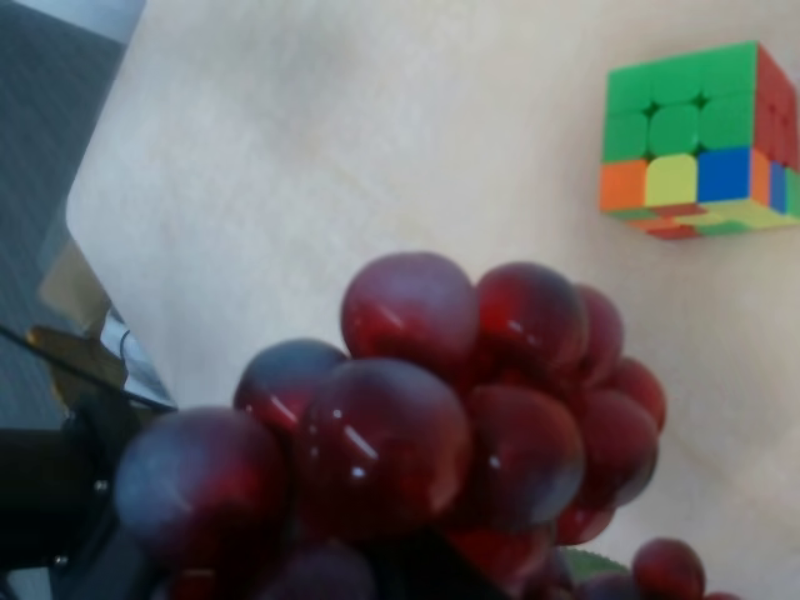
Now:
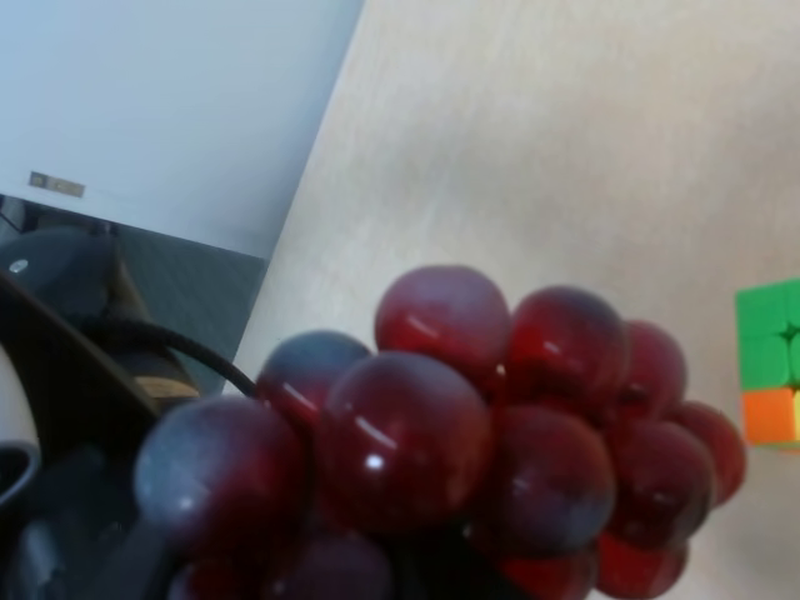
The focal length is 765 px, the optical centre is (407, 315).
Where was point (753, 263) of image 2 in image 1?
[624, 59]
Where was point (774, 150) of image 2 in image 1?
out of view
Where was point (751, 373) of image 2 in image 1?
[613, 147]
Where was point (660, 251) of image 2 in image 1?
[541, 46]
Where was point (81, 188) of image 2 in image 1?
out of view
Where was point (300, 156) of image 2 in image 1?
out of view
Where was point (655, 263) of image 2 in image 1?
[535, 57]
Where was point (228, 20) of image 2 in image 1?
out of view
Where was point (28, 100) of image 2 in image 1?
out of view
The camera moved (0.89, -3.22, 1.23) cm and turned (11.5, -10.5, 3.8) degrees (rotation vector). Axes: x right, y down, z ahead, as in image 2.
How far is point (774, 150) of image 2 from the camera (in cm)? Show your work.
In image 1: out of view, so can't triangulate
Estimated depth ≈ 33.4 cm
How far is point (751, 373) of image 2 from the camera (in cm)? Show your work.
In image 1: (613, 147)
Lens distortion: small
Corrected for the turn = (613, 147) rotated by (-11.5, 10.5, -3.8) degrees = (758, 279)
Parallax in y = 279 − 373 = -94 px
Pixels from centre = 279 − 315 = -36 px
Depth = (focal length × move down − pixels from centre × move ahead) / parallax = (765 × (-3.22) − (-36) × 1.23) / (-94) = (-2463.3 − (-44.28)) / (-94) = -2419.02 / (-94) = 25.7 cm
